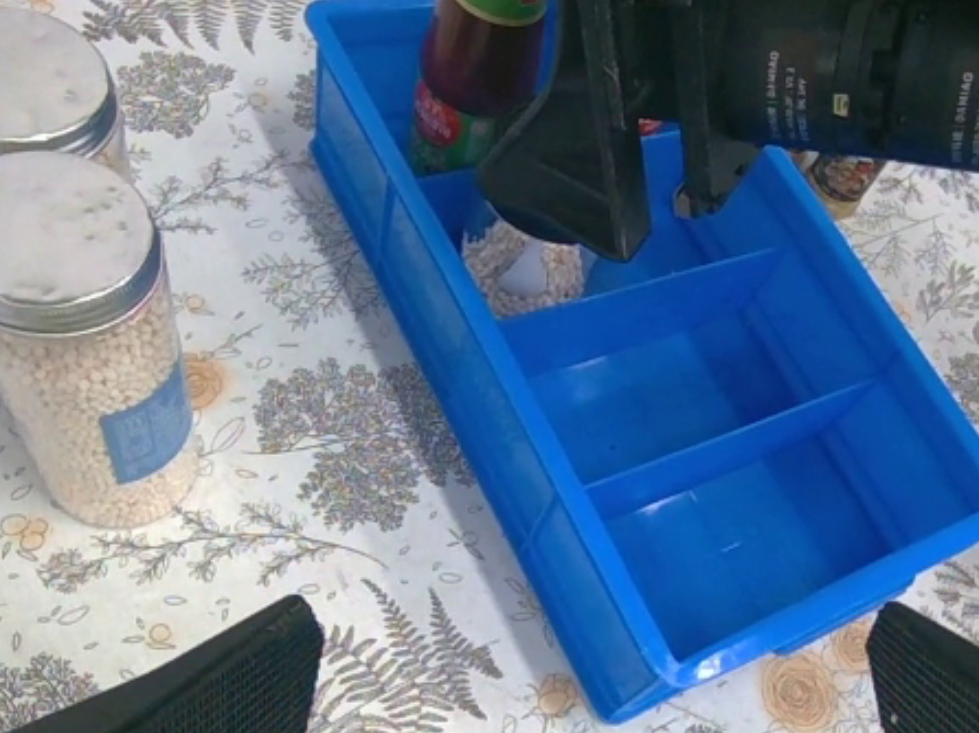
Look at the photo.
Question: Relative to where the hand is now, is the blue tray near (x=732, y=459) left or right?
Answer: Right.

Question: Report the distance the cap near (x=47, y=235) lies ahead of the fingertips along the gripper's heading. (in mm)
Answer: 142 mm.

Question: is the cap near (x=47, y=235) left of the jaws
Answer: Yes.

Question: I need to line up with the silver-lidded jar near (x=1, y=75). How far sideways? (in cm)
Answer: 18.1 cm to the left.

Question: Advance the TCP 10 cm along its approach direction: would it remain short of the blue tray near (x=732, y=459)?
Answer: Yes.

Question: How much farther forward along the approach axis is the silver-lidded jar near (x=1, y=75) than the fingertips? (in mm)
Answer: 195 mm.

